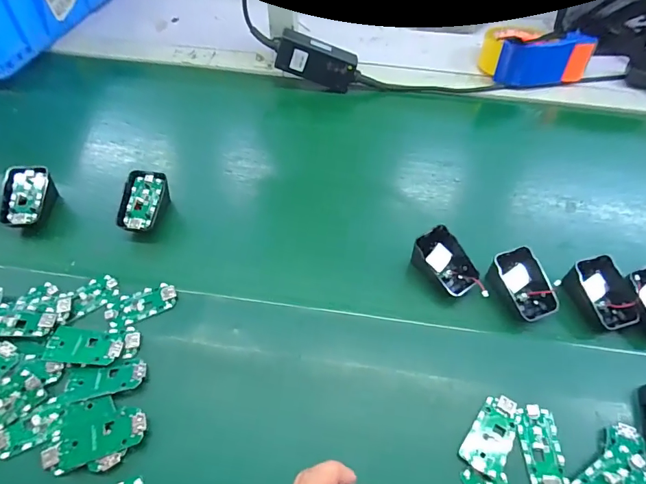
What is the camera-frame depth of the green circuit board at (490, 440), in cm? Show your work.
Opposite edges: (495, 396), (479, 483)
Real size parallel to the image plane ≈ 7.2 cm
Size in the image = √((495 − 479)² + (483 − 396)²) = 88 px
Focal length ≈ 400 px
Depth = focal length × real size / size in the image = 400 × 7.2 / 88 = 32.7 cm
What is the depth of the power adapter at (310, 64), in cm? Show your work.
Opposite edges: (278, 46), (355, 77)
Real size parallel to the image plane ≈ 12.2 cm
Size in the image = √((355 − 278)² + (77 − 46)²) = 83 px
Depth = focal length × real size / size in the image = 400 × 12.2 / 83 = 58.8 cm
